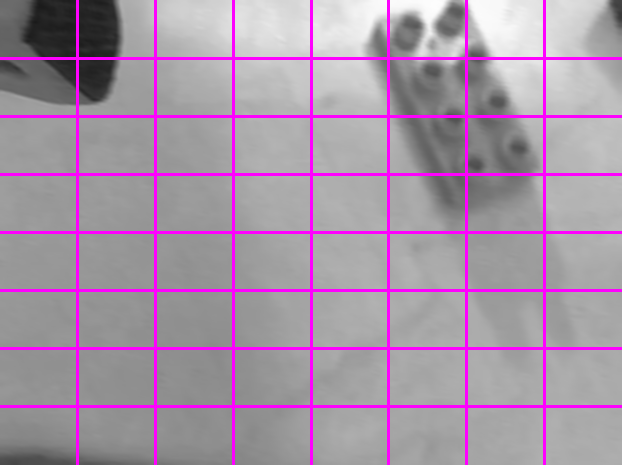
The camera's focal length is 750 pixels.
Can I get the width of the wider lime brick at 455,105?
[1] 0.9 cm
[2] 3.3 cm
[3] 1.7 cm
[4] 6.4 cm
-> 2
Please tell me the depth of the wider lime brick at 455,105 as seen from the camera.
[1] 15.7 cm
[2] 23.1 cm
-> 2
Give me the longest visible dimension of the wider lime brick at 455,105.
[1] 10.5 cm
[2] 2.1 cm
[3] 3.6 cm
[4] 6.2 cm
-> 4
